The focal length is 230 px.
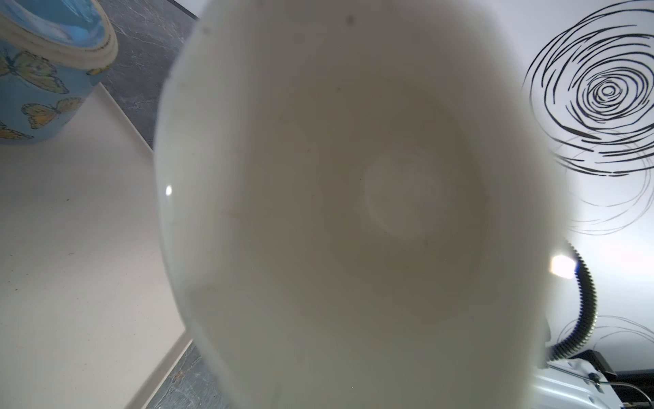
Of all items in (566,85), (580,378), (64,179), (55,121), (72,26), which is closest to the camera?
(72,26)

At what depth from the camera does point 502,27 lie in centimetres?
52.0

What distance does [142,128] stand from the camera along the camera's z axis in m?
0.29

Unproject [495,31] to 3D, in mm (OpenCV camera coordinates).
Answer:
(392, -378, 523)

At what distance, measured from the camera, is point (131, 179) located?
0.850 feet

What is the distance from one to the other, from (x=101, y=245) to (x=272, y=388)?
0.25m

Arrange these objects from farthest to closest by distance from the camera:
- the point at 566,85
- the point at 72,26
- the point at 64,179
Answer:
the point at 566,85 → the point at 64,179 → the point at 72,26

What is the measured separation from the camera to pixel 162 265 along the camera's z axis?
25.8 cm

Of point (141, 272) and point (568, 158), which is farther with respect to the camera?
point (568, 158)

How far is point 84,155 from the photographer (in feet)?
0.75

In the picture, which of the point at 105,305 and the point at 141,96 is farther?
the point at 141,96

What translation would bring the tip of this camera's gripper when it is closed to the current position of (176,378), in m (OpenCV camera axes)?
(-0.153, 0.114, 0.143)

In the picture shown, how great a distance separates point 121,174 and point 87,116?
63 millimetres

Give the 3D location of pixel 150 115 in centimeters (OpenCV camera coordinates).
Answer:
(-23.5, -11.7, 30.7)

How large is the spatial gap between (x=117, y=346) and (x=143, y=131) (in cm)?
23.0

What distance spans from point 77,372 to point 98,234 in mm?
108

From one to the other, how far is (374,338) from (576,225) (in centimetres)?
69.1

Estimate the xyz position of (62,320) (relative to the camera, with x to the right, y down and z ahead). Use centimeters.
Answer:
(-21.0, 8.4, 18.2)

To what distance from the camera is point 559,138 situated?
0.51m

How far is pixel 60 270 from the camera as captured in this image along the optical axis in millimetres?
190

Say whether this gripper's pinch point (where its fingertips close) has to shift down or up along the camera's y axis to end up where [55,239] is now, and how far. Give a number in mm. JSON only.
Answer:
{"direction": "up", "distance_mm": 27}

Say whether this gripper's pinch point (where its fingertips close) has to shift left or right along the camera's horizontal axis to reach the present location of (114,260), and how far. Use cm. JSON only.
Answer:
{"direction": "left", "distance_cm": 20.4}

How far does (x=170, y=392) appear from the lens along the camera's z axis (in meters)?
0.23

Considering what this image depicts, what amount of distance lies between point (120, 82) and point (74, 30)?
164 mm

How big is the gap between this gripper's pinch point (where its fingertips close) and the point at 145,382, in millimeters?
228

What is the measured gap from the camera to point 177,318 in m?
0.25

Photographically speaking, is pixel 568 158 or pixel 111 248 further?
pixel 568 158
